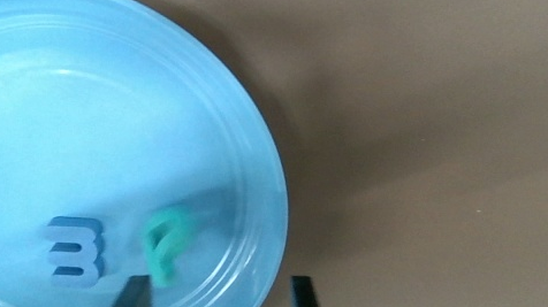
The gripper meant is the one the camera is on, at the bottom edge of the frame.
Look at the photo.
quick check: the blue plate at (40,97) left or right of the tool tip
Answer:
Left.
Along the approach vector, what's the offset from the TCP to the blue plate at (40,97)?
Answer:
0.028 meters.
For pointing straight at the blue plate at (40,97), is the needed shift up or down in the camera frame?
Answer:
Up.
